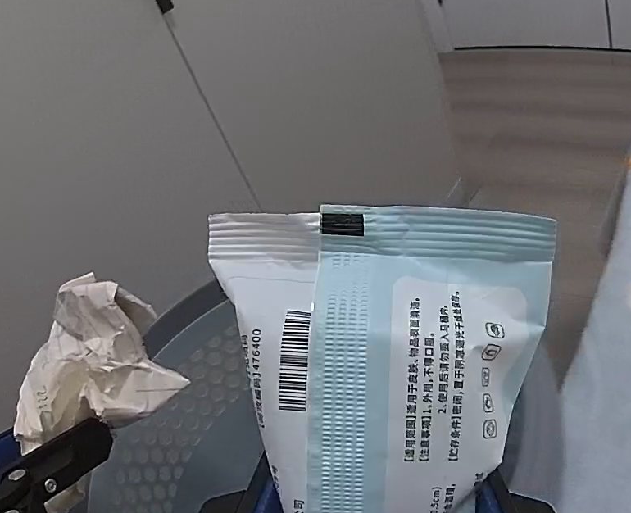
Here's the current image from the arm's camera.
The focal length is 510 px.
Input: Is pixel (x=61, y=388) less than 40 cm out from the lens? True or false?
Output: True.
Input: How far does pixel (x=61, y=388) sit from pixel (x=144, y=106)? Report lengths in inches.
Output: ~14.6 in.
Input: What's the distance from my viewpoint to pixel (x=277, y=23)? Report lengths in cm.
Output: ~59.6 cm.
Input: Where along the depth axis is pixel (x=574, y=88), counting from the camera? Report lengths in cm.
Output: ~134.6 cm.
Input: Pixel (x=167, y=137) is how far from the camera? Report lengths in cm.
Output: ~50.7 cm.
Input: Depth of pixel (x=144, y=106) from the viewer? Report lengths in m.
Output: ~0.479 m.
